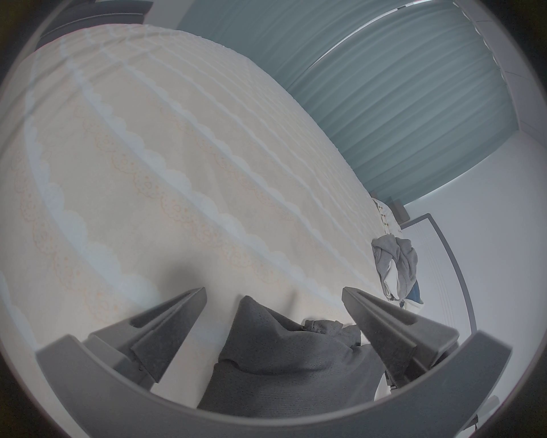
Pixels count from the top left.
Pixel (339, 313) is at a depth of 170 mm.
The distance of pixel (383, 279) from pixel (150, 275) is about 514 mm.
In the real scene, pixel (371, 194) and pixel (339, 313) are separated by 1676 mm, point to point.
Pixel (150, 275) has a depth from the camera of 68 mm.
